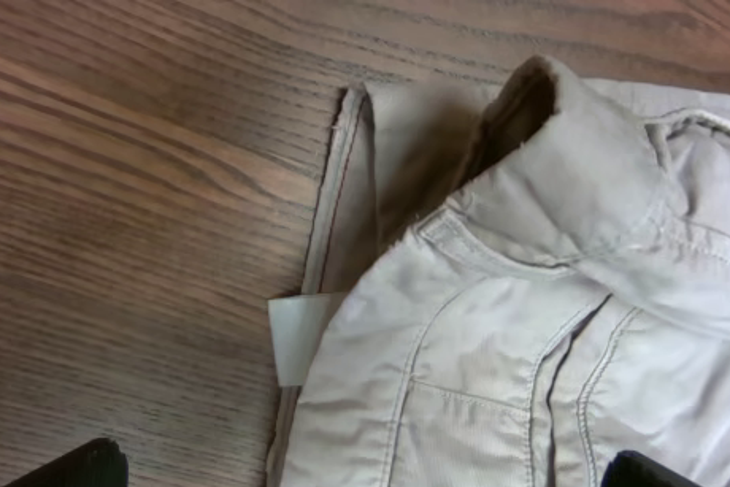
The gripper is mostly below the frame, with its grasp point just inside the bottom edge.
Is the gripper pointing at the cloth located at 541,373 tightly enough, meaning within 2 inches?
No
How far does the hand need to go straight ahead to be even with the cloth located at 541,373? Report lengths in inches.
About 4.6 inches along the axis.
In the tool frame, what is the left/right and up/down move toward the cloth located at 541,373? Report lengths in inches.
It's 3.0 inches right and 2.5 inches down in the gripper's frame.
